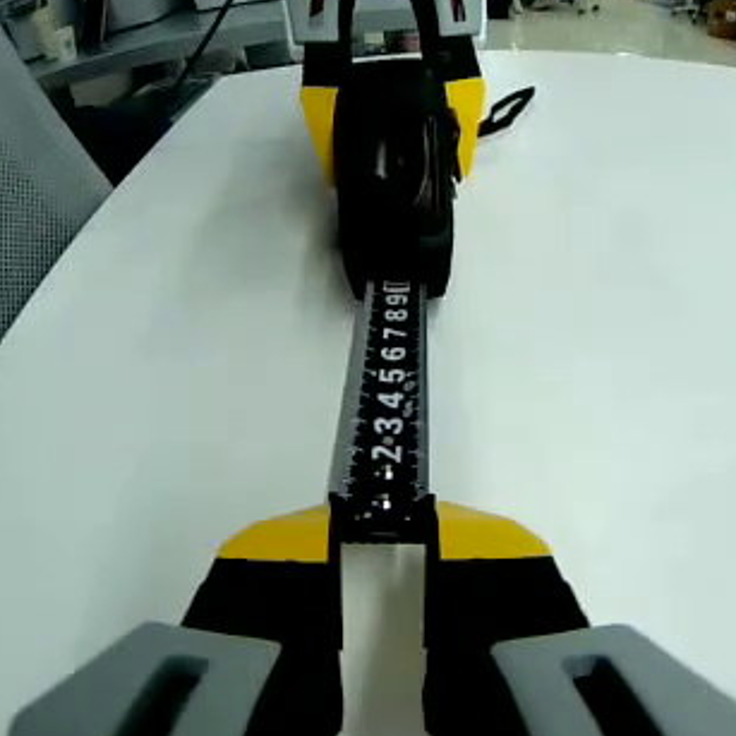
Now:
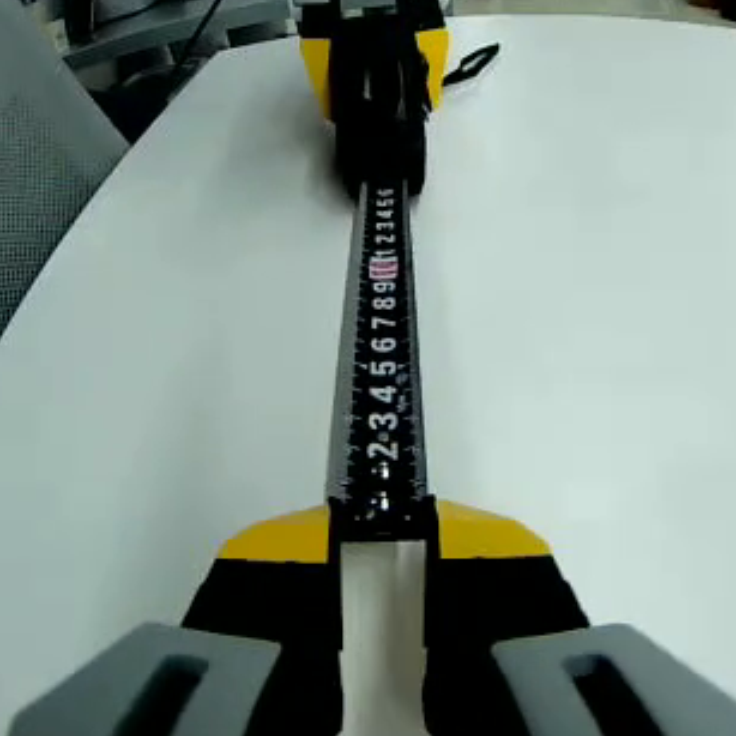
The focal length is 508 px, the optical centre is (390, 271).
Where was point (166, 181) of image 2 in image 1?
[143, 242]
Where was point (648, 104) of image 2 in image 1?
[702, 172]
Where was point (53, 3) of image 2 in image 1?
[64, 8]
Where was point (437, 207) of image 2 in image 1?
[459, 313]
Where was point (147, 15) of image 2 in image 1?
[160, 26]
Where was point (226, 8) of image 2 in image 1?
[237, 24]
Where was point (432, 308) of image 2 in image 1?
[448, 466]
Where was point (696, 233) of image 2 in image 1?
out of view
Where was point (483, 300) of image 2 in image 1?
[511, 457]
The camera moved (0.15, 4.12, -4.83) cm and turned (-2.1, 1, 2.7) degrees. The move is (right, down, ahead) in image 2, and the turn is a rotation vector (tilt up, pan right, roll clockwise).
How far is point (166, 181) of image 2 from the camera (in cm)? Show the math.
Same point in image 1: (143, 242)
Lens distortion: too large to triangulate
Depth by eye ~ 31.5 cm
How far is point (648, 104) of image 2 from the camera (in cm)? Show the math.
Same point in image 1: (702, 172)
Lens distortion: too large to triangulate
Depth by eye ~ 33.2 cm
